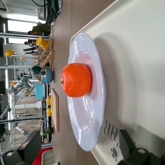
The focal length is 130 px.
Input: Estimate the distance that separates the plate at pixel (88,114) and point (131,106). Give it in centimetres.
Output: 15.0 cm
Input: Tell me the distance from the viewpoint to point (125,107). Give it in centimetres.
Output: 18.1 cm
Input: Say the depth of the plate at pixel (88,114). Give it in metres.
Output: 0.304 m
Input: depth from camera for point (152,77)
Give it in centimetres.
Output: 13.4 cm
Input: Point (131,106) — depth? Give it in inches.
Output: 6.7 in
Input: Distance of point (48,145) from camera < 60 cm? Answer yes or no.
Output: no
